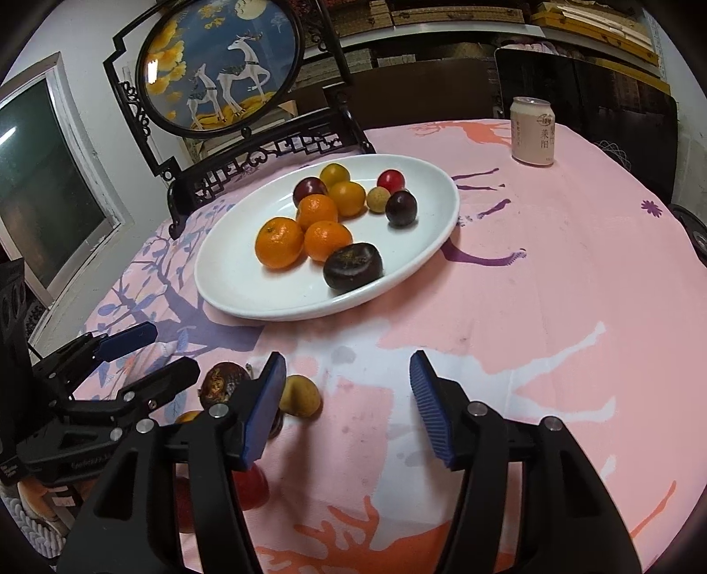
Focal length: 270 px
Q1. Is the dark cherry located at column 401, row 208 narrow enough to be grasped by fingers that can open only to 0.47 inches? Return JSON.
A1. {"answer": false}

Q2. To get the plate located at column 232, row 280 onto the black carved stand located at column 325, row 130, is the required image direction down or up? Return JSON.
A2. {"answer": "up"}

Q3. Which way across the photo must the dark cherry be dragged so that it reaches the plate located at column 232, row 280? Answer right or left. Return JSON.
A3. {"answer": "left"}

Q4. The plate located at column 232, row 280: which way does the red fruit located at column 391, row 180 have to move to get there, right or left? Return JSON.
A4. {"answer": "left"}

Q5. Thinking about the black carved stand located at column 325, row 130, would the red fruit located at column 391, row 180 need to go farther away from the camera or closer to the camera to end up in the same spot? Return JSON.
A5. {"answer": "farther"}

